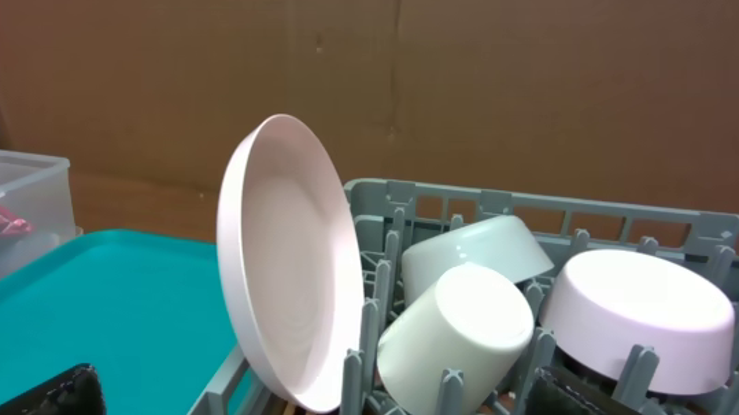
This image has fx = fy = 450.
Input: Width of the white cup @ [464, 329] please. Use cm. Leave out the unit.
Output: 6.1
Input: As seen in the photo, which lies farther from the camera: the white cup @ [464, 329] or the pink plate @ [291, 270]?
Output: pink plate
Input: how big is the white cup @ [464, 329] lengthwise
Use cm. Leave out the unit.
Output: 10.0
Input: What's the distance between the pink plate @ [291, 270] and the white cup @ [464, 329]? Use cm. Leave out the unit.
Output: 12.0
